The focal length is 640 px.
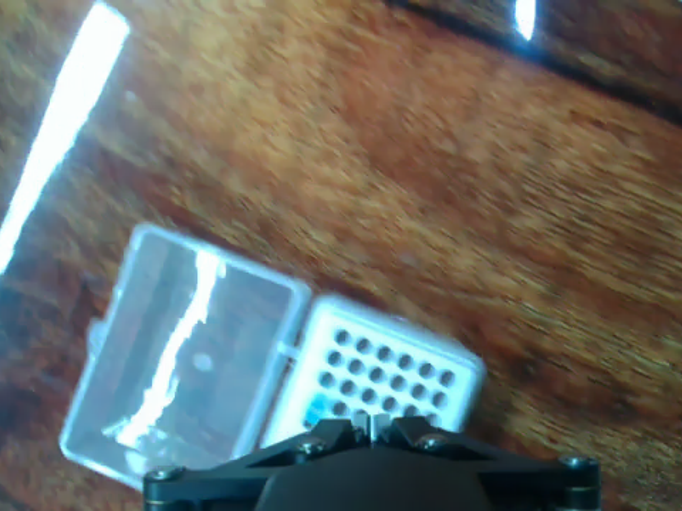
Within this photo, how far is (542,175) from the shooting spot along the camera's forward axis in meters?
0.34

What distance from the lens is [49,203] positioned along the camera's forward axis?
353mm

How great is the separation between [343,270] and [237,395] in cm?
8.8

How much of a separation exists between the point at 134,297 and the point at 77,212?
5.4 centimetres

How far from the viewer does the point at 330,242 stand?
0.35 m

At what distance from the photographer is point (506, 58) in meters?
0.34

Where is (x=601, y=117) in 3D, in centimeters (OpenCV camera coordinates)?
(14.1, -7.5, 33.8)

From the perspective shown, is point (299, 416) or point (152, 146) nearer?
point (299, 416)

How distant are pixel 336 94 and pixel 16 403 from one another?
23.8cm

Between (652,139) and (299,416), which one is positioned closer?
(299,416)

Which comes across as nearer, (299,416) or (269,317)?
(299,416)

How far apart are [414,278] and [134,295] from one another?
0.493 ft

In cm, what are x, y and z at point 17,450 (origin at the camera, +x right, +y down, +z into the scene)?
(-17.3, 10.5, 35.9)

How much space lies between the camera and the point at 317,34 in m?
0.34

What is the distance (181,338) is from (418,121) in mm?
173

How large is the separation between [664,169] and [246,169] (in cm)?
22.5

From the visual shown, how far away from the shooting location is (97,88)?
0.35m

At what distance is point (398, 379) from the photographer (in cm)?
30.1

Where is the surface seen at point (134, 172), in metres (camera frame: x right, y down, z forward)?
(-0.110, -0.044, 0.350)

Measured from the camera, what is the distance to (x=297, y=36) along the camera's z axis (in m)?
0.34

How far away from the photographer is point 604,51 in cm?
33.7
